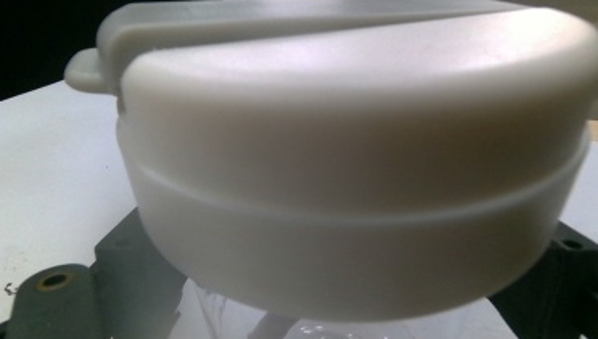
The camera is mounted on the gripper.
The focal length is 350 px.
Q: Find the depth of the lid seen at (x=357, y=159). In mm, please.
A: 47 mm
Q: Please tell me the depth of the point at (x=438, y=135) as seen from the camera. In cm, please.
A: 4.7 cm
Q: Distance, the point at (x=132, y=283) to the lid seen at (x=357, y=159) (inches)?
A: 2.1 in
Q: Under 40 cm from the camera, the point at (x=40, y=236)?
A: Yes
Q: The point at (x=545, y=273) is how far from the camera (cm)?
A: 7.1 cm
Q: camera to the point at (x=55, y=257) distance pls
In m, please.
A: 0.209 m
